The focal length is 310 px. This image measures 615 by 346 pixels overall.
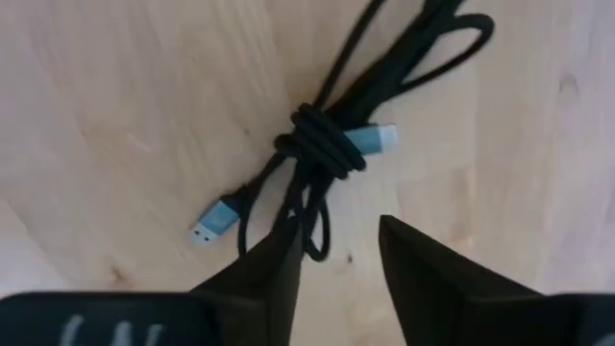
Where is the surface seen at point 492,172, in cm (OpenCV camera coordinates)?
(10.4, -0.1, 17.4)

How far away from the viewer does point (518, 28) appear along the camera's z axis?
0.465ft

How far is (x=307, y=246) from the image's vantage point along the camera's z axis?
0.131 meters

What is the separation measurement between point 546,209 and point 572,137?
0.047 m

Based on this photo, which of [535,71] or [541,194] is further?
[541,194]

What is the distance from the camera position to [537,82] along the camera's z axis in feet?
0.508

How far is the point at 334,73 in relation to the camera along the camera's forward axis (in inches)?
5.33

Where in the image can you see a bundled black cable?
(327, 144)

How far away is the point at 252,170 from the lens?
0.494 ft

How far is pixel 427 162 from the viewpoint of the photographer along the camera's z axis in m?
0.164

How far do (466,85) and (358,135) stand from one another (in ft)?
0.239

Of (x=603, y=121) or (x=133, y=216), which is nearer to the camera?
(x=133, y=216)

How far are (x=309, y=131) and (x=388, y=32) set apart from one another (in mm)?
60

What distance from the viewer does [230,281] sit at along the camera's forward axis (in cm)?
6.1

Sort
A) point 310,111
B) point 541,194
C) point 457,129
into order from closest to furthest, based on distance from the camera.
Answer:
point 310,111, point 457,129, point 541,194

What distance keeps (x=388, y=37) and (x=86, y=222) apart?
166mm

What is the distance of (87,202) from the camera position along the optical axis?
0.145 m

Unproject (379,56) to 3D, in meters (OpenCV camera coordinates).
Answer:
(0.031, -0.052, 0.137)
